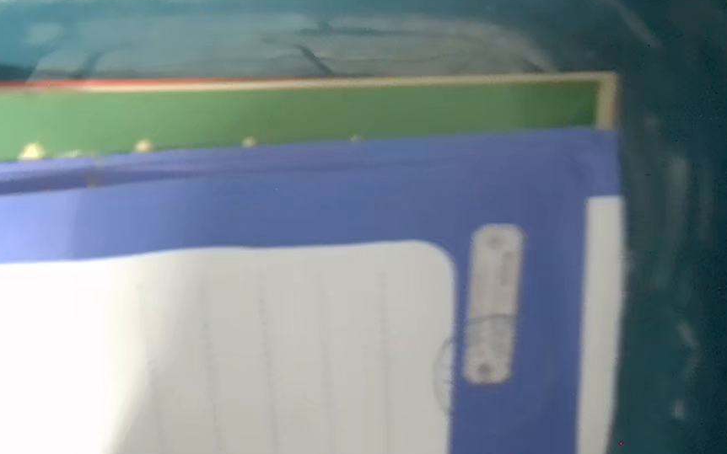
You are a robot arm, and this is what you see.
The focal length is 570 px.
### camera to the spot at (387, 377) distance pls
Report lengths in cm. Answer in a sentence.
Relative to the camera, the spot at (387, 377) sits at a depth of 8.0 cm.

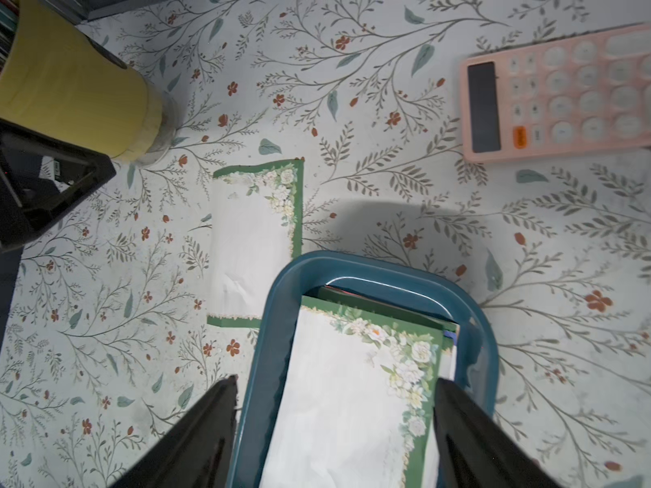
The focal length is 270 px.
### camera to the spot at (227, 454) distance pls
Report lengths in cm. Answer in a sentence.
Relative to the camera, the spot at (227, 454) sits at a depth of 8.5 cm.

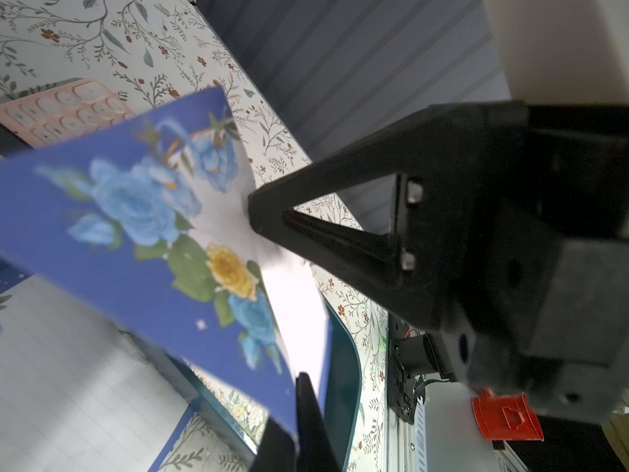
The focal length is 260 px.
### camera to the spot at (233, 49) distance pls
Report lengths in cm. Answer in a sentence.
Relative to the camera, the spot at (233, 49) sits at a depth of 57.7 cm.

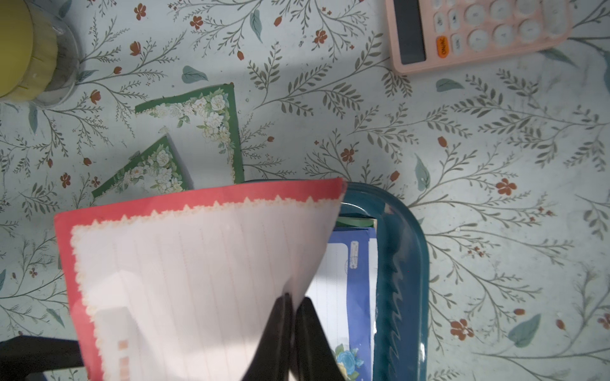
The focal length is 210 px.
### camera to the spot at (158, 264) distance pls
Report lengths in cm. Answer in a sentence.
Relative to the camera, the spot at (158, 264) sits at a depth of 9.3 cm.

